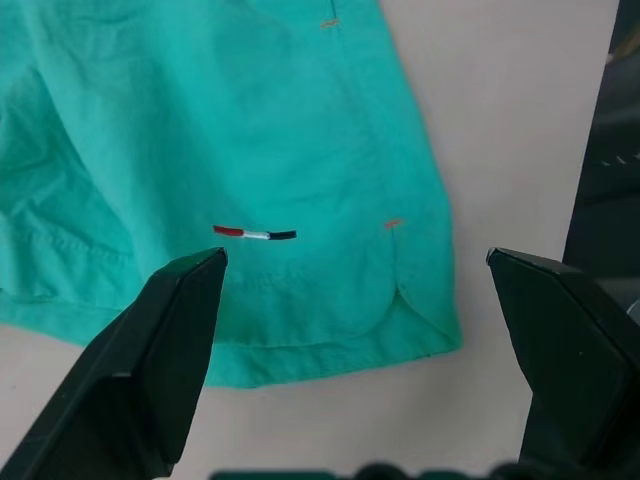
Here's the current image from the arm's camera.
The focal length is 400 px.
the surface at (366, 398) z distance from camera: 0.15 m
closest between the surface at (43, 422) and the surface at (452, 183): The surface at (43, 422)
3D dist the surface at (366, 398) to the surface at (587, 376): 0.09 m
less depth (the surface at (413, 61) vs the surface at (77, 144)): The surface at (77, 144)
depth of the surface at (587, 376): 0.07 m
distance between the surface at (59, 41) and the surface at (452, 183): 0.19 m
